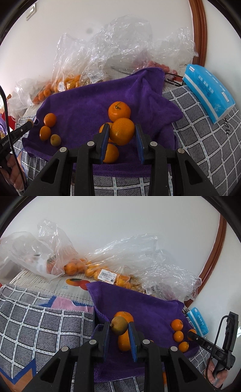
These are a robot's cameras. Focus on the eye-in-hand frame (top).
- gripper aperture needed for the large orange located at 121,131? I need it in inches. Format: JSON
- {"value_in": 1.1}
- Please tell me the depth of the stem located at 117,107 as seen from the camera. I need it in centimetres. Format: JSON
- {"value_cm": 16.3}
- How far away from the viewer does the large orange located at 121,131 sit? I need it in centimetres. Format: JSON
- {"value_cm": 10.2}
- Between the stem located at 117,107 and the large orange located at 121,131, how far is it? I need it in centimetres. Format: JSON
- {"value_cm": 6.6}
